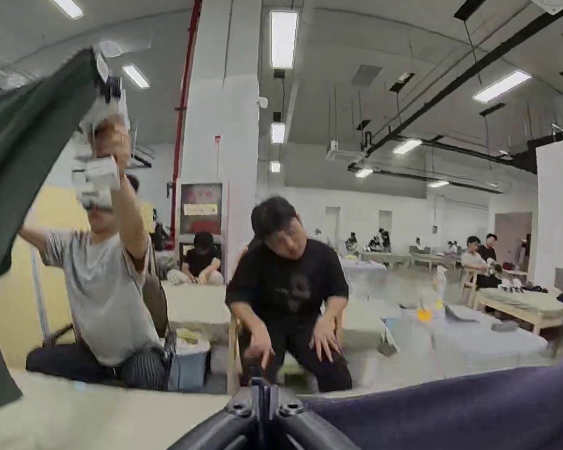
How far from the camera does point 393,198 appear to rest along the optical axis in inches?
372.05

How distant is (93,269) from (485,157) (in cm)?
929.0

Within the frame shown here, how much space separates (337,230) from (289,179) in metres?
2.26

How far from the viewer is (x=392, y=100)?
783.8 centimetres

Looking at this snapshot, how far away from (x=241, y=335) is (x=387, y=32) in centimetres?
608.7

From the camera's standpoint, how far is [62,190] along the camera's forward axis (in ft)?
5.73

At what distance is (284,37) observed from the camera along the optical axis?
304.8 centimetres

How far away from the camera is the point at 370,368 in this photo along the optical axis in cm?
174.3

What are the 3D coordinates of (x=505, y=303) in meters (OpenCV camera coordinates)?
(2.805, 0.847, 2.771)

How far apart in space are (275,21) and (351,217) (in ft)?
23.79

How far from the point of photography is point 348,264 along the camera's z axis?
308.0 cm

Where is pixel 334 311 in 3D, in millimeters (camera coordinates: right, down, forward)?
(247, 390, 1245)

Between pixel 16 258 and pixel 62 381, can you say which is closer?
pixel 62 381

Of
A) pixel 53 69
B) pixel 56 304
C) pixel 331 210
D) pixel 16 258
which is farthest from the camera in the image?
pixel 331 210

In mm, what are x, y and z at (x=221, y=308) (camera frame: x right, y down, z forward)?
(-426, 588, 1925)

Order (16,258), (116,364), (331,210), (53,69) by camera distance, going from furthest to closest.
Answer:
(331,210) > (53,69) > (16,258) > (116,364)

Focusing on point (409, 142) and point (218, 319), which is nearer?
point (218, 319)

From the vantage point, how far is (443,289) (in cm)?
110.2

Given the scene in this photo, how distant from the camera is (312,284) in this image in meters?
1.32

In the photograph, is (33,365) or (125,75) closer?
(33,365)

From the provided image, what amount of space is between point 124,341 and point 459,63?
24.233 feet

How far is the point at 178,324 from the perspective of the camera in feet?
5.24

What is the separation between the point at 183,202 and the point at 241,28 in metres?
3.00
